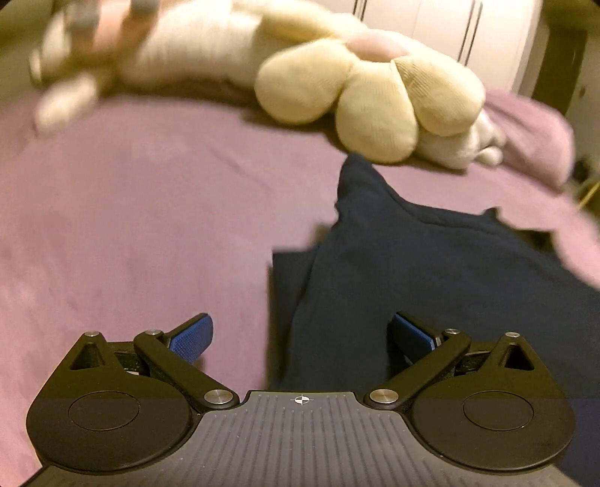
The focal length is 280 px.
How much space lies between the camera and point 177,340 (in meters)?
0.101

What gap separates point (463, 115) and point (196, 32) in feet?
2.051

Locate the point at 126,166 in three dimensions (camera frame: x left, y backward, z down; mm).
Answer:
(242, -325, -116)

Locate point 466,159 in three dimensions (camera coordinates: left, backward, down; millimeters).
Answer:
(-331, -462, -177)

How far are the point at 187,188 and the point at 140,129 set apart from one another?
26.0 cm

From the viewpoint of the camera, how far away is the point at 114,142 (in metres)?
0.380

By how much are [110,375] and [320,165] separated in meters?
0.396

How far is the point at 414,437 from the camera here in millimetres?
46

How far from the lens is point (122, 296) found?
0.183m

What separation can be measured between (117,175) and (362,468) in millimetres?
391

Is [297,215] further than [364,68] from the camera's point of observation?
No

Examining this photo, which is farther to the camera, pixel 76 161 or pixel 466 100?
pixel 466 100

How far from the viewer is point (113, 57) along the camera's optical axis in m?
0.539

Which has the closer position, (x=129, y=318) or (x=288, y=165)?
(x=129, y=318)

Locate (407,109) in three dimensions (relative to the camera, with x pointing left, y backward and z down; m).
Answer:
(-0.192, -0.424, -0.247)

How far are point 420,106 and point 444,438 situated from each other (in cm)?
51.2

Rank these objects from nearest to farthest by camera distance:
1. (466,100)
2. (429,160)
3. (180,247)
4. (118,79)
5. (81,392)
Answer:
(81,392)
(180,247)
(466,100)
(429,160)
(118,79)

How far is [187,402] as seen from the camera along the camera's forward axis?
0.185ft

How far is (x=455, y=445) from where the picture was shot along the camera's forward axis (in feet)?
0.130

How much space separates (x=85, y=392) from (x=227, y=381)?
0.117m

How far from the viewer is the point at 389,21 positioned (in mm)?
1414

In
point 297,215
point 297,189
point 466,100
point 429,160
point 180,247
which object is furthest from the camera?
point 429,160

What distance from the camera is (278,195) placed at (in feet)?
1.069
